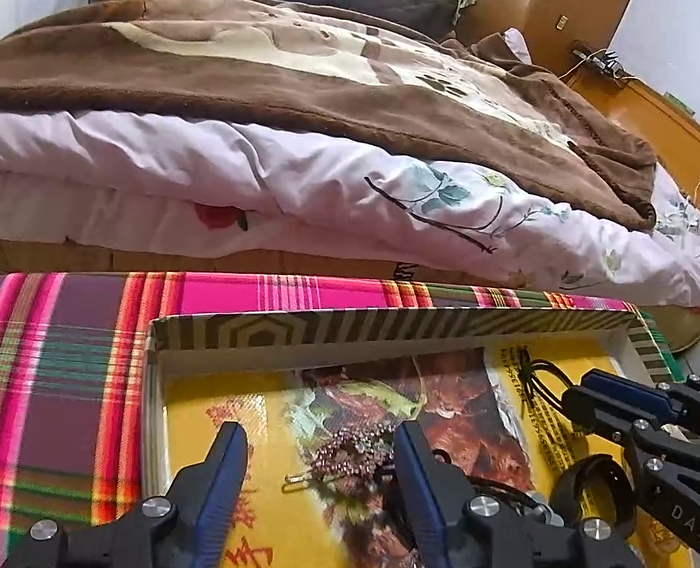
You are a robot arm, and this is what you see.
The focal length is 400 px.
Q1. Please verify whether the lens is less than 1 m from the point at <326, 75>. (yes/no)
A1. Yes.

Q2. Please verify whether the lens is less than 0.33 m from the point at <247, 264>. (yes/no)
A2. No.

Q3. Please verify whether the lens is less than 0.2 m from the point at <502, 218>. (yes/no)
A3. No.

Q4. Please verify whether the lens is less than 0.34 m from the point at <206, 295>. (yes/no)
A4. Yes.

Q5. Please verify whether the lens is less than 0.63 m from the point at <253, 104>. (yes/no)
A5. Yes.

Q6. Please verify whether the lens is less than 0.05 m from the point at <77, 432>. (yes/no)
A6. No.

